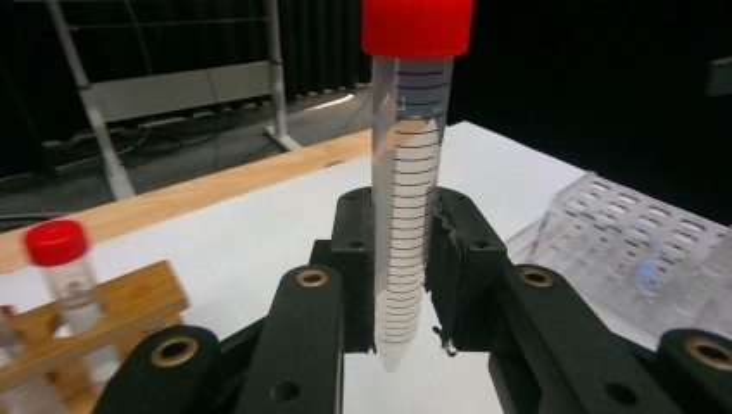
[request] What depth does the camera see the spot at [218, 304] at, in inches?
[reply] 11.4 in.
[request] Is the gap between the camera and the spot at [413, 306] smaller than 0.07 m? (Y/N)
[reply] N.
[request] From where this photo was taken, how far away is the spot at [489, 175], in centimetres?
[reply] 48.5 cm.
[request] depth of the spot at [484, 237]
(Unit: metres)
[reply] 0.072 m.
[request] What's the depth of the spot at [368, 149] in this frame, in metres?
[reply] 0.571 m.
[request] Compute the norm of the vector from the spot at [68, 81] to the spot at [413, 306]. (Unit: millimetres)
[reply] 2152 mm.
